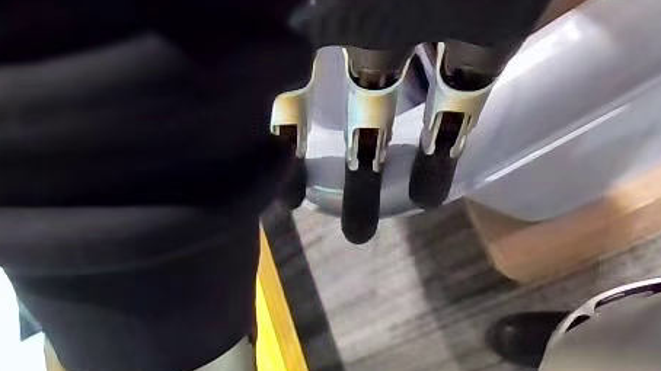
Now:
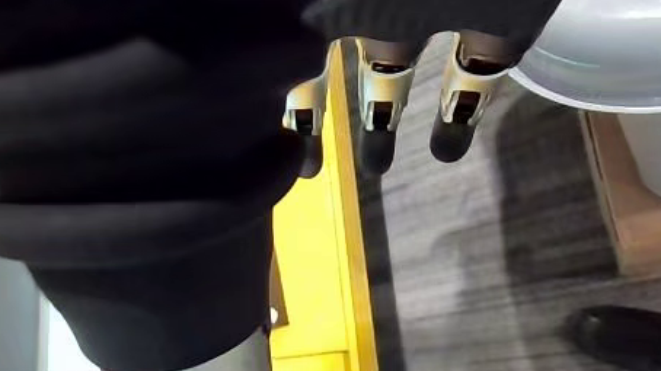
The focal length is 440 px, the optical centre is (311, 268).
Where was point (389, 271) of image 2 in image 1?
[324, 319]
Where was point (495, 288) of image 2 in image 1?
[421, 316]
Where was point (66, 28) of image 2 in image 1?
on the gripper
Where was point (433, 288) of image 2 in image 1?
[367, 327]
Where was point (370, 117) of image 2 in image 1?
moved
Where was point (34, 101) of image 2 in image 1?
on the gripper
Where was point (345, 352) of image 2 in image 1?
out of view
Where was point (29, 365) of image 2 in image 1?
out of view
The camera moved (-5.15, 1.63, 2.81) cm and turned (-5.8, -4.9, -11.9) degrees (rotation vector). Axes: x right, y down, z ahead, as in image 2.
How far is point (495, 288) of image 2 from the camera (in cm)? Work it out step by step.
Match in image 1: (421, 316)
Lens distortion: small
Without the rotation = (421, 316) rotated by (5.8, 4.9, 11.9) degrees = (453, 298)
Parallax in x = 453 - 495 = -42 px
Pixels from centre = 453 - 311 = 142 px
Depth = (focal length · move right - pixels from centre · move ahead) / parallax = (440 · (-5.15) - 142 · 2.81) / (-42) = (-2266 - 399.02) / (-42) = -2665.02 / (-42) = 63.5 cm
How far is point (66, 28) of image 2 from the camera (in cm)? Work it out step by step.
Match in image 1: it moves with the camera, so can't triangulate
Depth by eye ≈ 4.2 cm
